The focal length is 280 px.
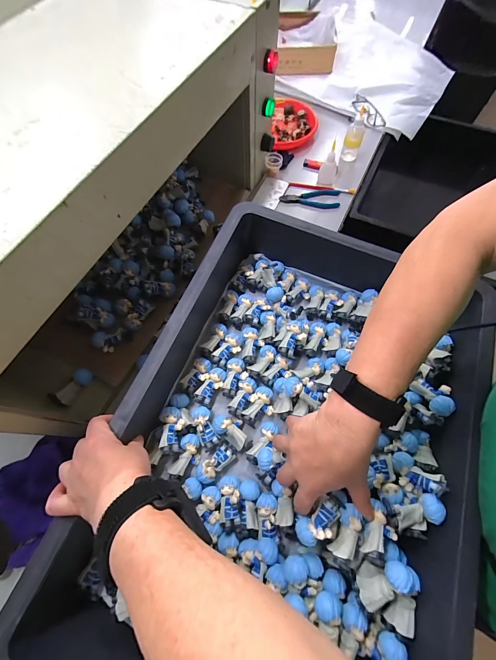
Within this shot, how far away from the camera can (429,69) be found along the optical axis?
34.60 inches

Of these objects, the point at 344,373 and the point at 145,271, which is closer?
the point at 344,373

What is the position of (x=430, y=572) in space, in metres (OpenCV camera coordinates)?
(0.193, 0.256, 0.297)

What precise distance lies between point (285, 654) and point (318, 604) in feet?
0.770

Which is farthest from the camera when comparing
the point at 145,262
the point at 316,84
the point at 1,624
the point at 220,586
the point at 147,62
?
the point at 316,84

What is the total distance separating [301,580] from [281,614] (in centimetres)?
20.9

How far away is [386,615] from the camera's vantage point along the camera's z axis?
296mm

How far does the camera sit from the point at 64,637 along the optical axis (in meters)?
0.274

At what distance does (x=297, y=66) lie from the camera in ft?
2.744

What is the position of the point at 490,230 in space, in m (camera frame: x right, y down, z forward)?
(0.190, -0.078, 0.220)

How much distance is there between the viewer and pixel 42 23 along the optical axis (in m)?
0.369

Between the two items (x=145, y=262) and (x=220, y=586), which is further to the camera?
(x=145, y=262)

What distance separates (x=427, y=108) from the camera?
75.9cm

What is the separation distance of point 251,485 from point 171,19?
63.4 centimetres

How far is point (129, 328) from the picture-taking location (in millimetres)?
472

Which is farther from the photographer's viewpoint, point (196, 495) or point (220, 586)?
point (196, 495)

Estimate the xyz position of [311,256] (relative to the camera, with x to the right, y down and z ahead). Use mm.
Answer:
(111, -128, 492)

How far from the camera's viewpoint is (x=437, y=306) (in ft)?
0.784

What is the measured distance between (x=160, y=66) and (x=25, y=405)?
47.0cm

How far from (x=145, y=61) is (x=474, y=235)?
1.296 ft

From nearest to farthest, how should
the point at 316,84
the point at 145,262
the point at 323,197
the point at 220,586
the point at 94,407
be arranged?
the point at 220,586, the point at 94,407, the point at 145,262, the point at 323,197, the point at 316,84

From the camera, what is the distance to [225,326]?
47.6 cm

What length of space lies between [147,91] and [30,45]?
0.192m
